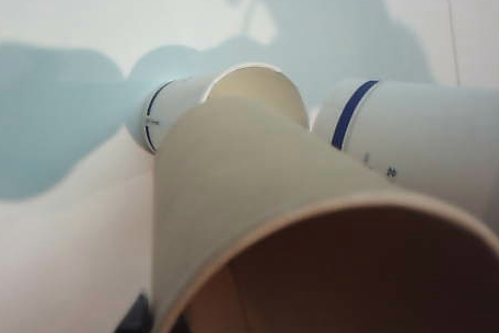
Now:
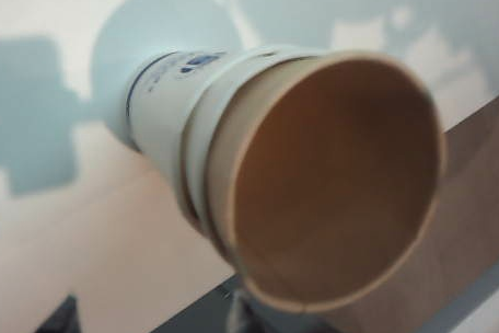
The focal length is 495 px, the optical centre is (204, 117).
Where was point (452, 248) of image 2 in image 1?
out of view
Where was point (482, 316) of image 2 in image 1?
out of view
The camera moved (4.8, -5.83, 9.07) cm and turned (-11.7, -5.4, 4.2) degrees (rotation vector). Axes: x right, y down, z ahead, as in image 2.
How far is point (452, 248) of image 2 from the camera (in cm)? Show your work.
Same point in image 1: out of view, so can't triangulate
Depth ≈ 167.3 cm
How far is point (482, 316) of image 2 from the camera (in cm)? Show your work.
Same point in image 1: out of view, so can't triangulate
Depth ≈ 42.8 cm
